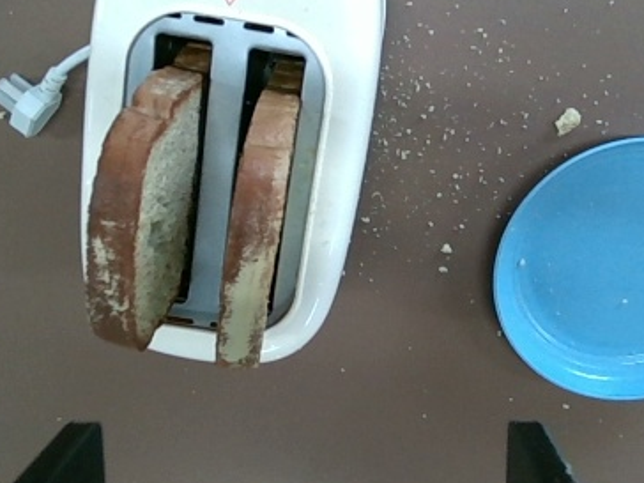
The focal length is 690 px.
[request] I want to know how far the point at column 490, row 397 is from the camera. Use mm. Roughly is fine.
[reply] 536
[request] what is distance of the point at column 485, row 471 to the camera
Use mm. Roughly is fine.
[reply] 562
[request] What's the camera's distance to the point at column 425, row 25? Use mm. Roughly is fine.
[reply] 434
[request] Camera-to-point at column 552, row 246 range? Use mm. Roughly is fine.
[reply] 480
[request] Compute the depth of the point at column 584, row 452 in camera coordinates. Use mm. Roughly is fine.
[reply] 550
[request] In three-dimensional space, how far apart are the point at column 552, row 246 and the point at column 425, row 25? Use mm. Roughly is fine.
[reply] 179
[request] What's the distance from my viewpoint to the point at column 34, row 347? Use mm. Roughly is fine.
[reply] 542
